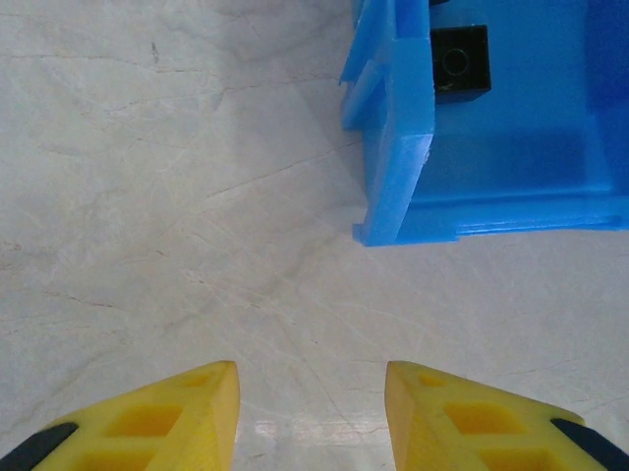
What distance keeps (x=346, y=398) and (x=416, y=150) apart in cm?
16.3

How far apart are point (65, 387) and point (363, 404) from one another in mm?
168

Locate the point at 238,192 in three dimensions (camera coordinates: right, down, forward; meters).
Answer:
(-0.039, -0.024, 0.212)

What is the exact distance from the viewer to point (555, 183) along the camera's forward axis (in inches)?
8.51

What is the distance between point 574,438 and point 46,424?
255 millimetres

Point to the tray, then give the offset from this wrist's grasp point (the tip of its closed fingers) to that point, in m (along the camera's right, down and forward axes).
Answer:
(403, 128), offset (0.025, -0.064, 0.010)

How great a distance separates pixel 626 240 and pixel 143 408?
0.876ft

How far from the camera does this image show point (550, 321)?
8.84 inches

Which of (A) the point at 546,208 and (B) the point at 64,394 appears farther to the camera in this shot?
(B) the point at 64,394

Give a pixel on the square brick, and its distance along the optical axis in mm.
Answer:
(460, 61), 189 mm

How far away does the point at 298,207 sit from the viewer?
214 millimetres

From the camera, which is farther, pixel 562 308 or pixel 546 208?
pixel 562 308

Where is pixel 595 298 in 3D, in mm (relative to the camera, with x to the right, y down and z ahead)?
(169, 37, 225)

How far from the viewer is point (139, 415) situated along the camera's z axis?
70mm

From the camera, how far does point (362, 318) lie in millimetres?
219

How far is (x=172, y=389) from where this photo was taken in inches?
2.96

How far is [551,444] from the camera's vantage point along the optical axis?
5.6cm

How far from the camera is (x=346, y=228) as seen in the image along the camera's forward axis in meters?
0.216
